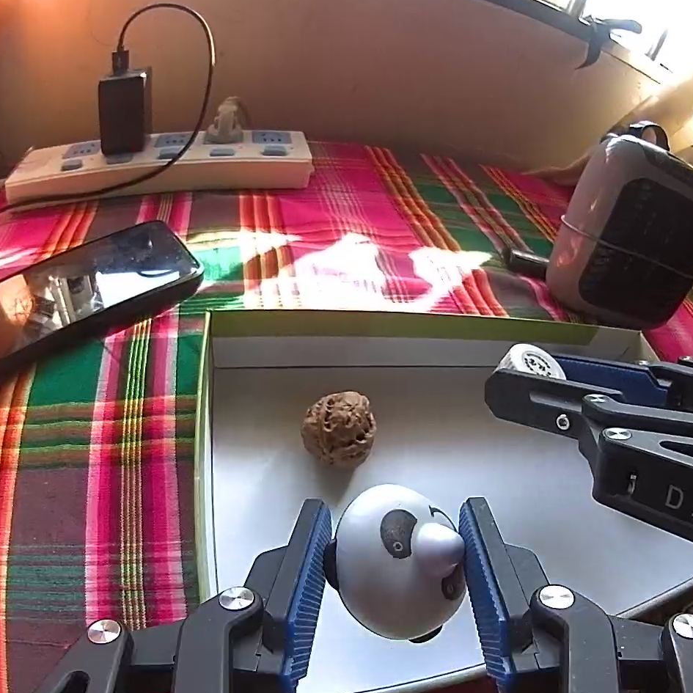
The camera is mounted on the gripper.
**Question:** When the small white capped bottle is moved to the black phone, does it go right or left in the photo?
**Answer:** left

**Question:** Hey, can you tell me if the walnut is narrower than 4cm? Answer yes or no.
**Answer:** yes

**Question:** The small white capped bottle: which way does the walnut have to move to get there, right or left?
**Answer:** right

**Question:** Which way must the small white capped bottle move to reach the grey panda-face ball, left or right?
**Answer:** left

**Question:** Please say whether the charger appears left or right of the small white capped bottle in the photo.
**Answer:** left

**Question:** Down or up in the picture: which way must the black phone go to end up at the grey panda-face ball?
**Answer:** down

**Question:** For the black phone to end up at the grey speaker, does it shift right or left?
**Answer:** right

